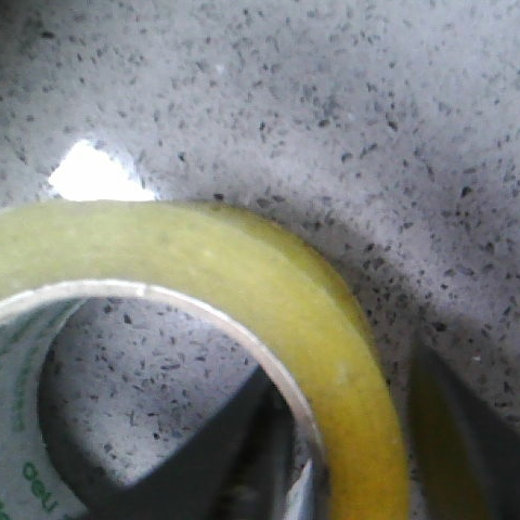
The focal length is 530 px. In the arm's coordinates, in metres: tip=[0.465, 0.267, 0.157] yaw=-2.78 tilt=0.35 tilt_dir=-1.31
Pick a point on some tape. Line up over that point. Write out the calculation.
Tape: at (213, 260)
Where the gripper would land: (352, 393)
Error right in the picture: about -0.024 m
Error up in the picture: about 0.030 m
Picture right, in the arm's axes = (cos(yaw), sin(yaw)) = (cos(-2.78), sin(-2.78)) = (-0.935, -0.354)
Picture up, in the arm's axes = (-sin(yaw), cos(yaw)) = (0.354, -0.935)
Move = error right * picture right + error up * picture up = -0.024 * (-0.935, -0.354) + 0.030 * (0.354, -0.935) = (0.033, -0.020) m
Goal = tip + move = (0.465, 0.267) + (0.033, -0.020) = (0.498, 0.247) m
Length of the move = sqrt(0.033^2 + (-0.020)^2) = 0.039 m
Lined up before moving (within 0.02 m)? 0.039 >= 0.02, so no
